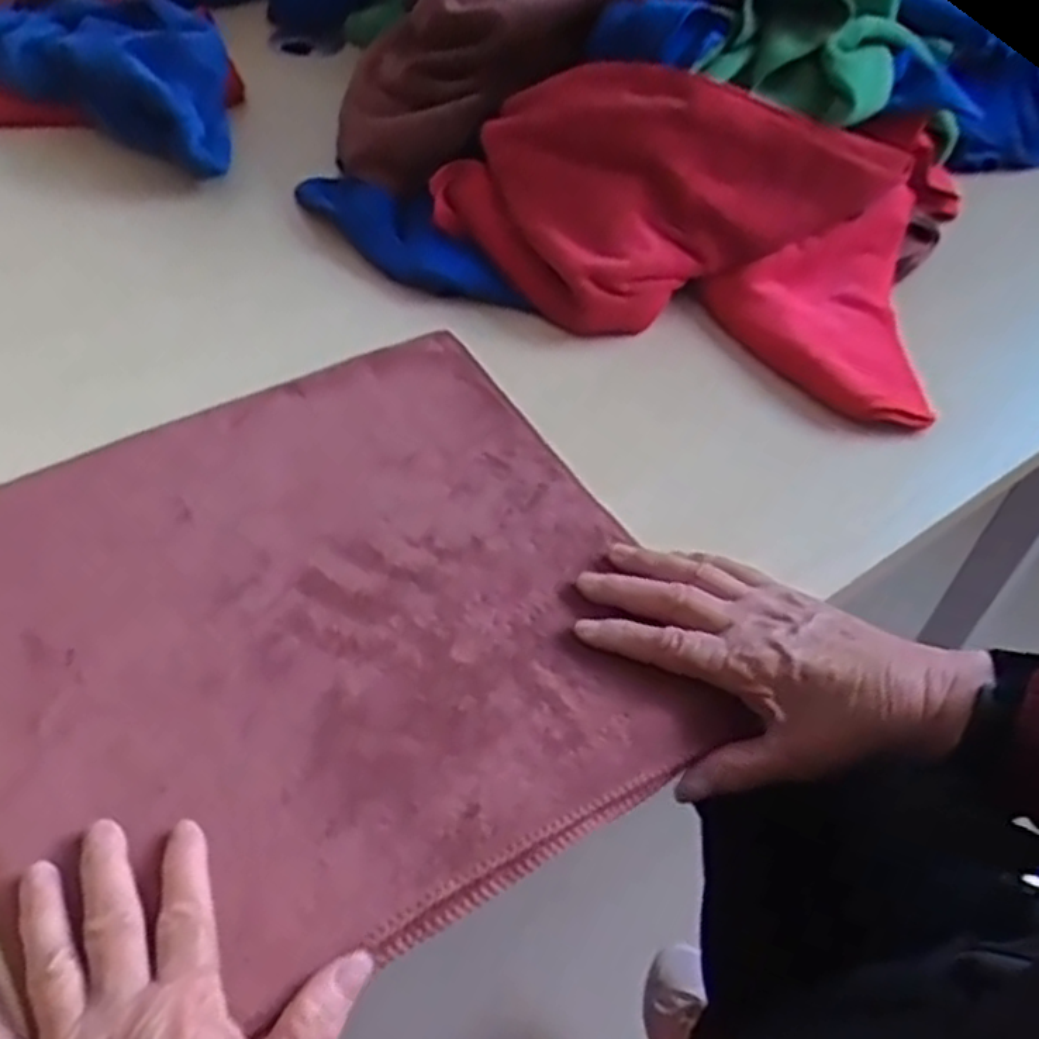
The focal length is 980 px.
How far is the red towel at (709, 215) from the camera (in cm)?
62.3
